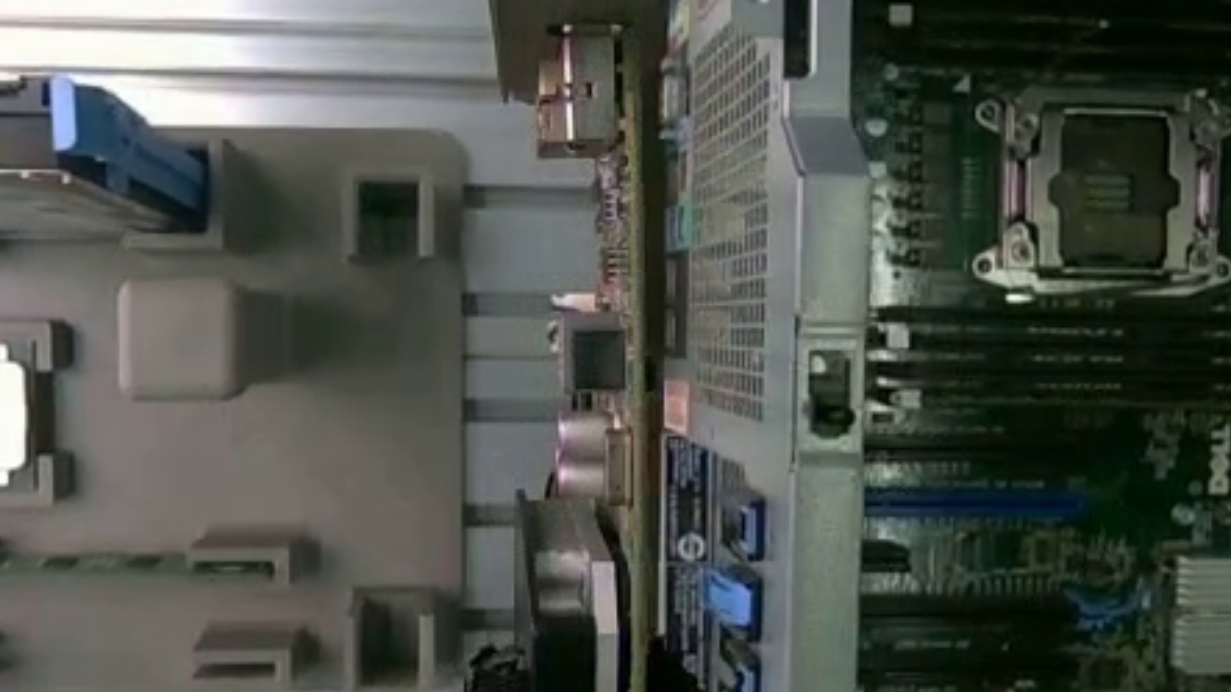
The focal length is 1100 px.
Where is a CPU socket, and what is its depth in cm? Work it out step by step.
Pixel: (1115, 168)
Edge pixels: (1104, 291), (1107, 91)
Span in pixels = sqrt((1107 - 1104)^2 + (291 - 91)^2) = 200 px
True span: about 7.4 cm
Distance from the camera = focal length * true span / span in pixels = 1100 * 7.4 / 200 = 40.7 cm
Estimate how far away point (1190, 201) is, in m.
0.402
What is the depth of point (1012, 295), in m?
0.400
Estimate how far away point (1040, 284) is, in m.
0.404
